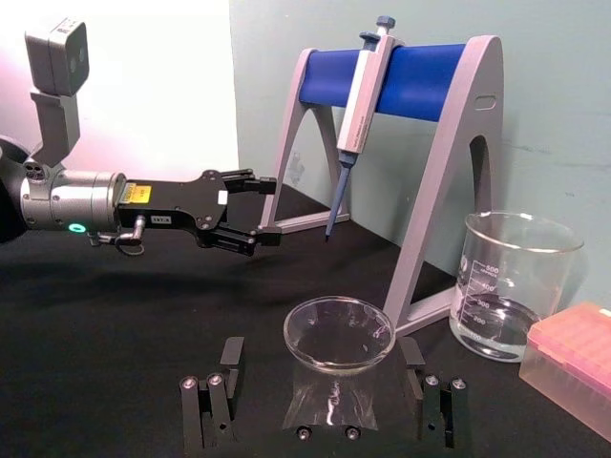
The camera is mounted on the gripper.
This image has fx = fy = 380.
The camera sees the surface at column 533, row 301 at a depth of 12 inches.
The camera sees the surface at column 502, row 397 at a depth of 12 inches.
The camera sees the surface at column 341, row 77 at a depth of 18 inches.
The camera sees the surface at column 235, row 114 at a depth of 41 inches.
The camera sees the surface at column 63, row 416 at a depth of 11 inches.
The camera sees the surface at column 154, row 27 at a depth of 35 inches.
Going straight from the surface at column 235, row 114 to the surface at column 63, row 416 covers 35 inches.
The depth of the surface at column 38, row 363 is 13 inches.
